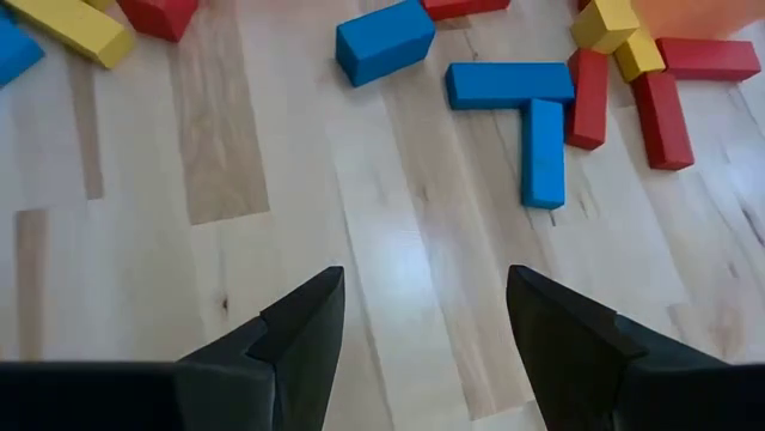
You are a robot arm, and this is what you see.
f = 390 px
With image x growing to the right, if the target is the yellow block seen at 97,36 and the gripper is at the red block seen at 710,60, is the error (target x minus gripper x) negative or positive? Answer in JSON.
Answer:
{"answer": "negative"}
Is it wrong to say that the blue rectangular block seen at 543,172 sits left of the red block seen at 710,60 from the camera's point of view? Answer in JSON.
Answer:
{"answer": "no"}
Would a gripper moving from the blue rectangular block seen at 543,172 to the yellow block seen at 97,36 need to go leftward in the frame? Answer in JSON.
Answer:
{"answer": "yes"}
